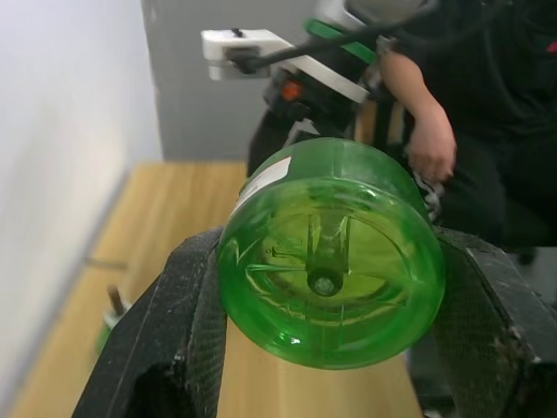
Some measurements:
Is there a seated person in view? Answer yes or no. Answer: Yes.
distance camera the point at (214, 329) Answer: Approx. 0.078 meters.
